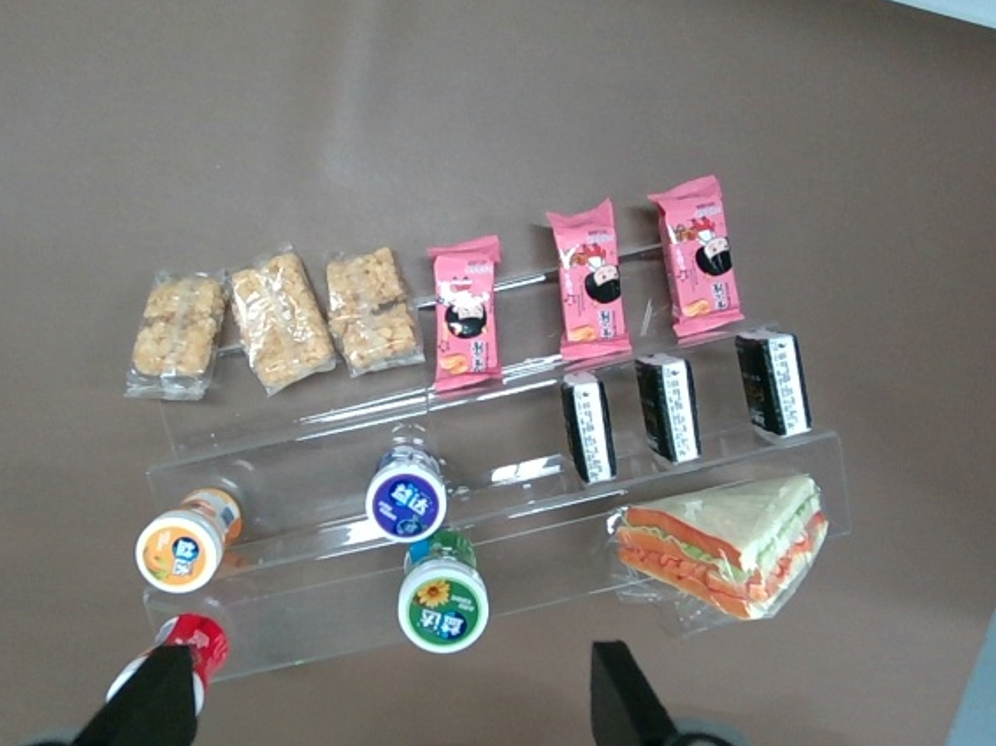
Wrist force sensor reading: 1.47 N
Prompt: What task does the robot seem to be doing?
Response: It seems to be picking items from, or arranging them on, a snack display rack.

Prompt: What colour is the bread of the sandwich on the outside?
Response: Pale cream or off-white

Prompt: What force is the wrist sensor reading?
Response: 1.47 N

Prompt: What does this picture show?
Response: A clear plastic tiered rack on a brown surface holds wrapped snacks, small white-capped bottles and a packaged sandwich, with two dark gripper fingers at the bottom edge.

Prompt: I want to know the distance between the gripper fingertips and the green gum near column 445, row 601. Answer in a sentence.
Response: The straight-line distance between the gripper tips and the green gum near column 445, row 601 is 10.2 in.

